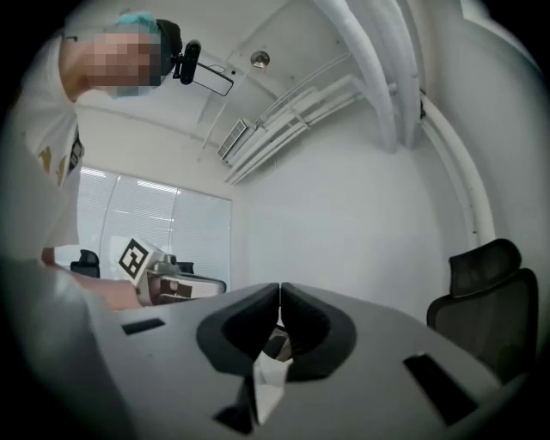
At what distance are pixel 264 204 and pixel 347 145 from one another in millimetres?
1622

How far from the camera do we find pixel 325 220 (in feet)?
4.852

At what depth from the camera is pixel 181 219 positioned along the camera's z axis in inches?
77.34

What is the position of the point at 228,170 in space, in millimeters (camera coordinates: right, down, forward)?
(-1189, -1134, 2845)

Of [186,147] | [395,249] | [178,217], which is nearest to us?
[395,249]

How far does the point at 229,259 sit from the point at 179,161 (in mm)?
2217

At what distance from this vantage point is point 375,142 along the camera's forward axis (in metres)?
1.141

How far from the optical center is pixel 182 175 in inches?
83.21

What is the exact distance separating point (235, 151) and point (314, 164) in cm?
141.7

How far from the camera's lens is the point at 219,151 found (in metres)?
2.122

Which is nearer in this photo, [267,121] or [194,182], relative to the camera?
[267,121]

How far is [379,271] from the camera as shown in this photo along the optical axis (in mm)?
981

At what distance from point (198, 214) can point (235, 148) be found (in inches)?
54.60

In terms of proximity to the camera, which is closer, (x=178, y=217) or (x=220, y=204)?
(x=178, y=217)

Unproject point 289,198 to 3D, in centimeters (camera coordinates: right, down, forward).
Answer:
(16.2, -29.7, 194.2)

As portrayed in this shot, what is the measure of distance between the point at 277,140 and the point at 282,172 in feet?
1.753

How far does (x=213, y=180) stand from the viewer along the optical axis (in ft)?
8.405

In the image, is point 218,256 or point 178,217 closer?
point 178,217

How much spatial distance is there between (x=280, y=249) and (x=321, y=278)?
0.735m

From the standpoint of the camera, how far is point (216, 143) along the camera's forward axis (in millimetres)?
2540

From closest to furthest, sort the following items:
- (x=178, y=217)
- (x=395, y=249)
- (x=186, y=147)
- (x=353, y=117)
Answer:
(x=395, y=249) → (x=353, y=117) → (x=178, y=217) → (x=186, y=147)

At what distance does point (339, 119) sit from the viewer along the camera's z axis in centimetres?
149.0

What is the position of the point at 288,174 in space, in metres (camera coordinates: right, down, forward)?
(0.160, -0.712, 2.044)
